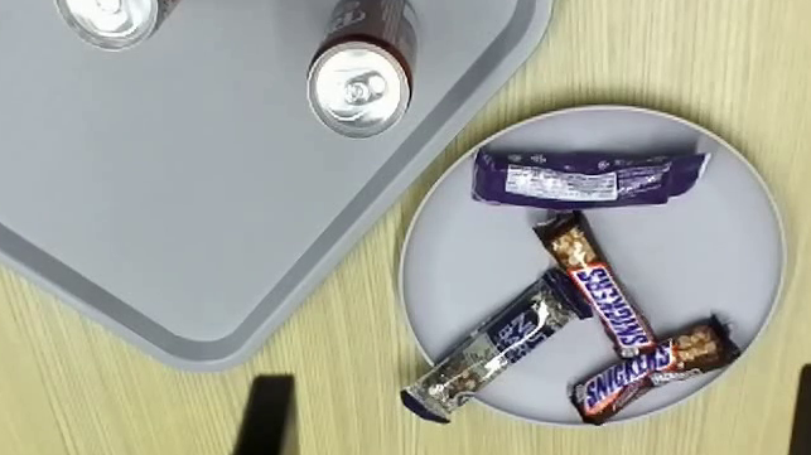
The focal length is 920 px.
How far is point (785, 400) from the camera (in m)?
0.71
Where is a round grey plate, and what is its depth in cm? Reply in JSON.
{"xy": [693, 247], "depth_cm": 64.0}
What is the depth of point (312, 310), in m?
0.70
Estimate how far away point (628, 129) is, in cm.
59.3
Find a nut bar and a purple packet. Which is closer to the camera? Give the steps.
Nut bar: pixel (546, 308), depth: about 65.4 cm
Purple packet: pixel (563, 182), depth: about 59.1 cm
Compare the depths: 59.1 < 65.4
Closer to the camera: purple packet
